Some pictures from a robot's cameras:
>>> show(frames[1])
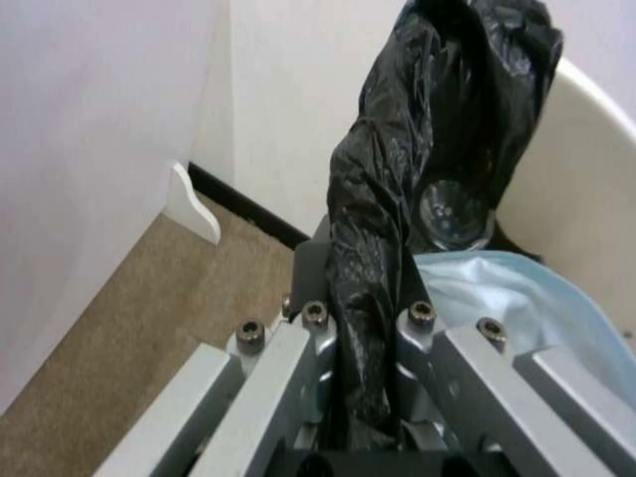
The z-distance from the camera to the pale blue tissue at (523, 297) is 15.5 centimeters.
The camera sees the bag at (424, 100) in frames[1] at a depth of 12.0 centimeters.
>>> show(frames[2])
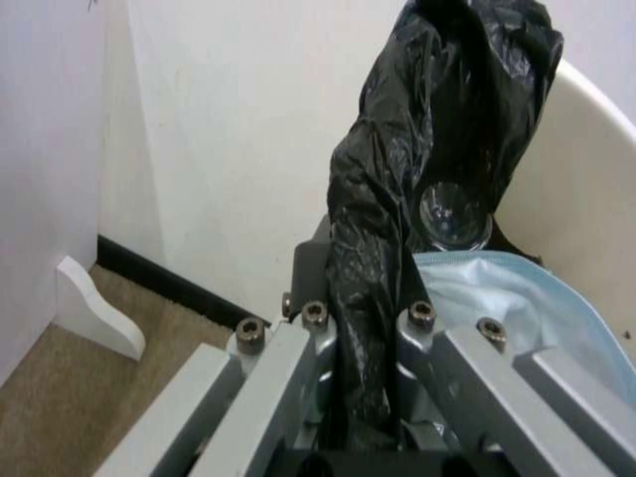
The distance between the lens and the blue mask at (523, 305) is 15.2 centimeters.
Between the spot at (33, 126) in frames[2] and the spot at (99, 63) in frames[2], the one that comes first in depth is the spot at (33, 126) in frames[2].
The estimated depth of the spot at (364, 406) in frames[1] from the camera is 8.6 centimeters.
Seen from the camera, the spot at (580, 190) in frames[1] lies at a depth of 20.2 centimeters.
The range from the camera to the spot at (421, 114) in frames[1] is 11.8 centimeters.
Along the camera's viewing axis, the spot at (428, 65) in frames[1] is 12.5 centimeters out.
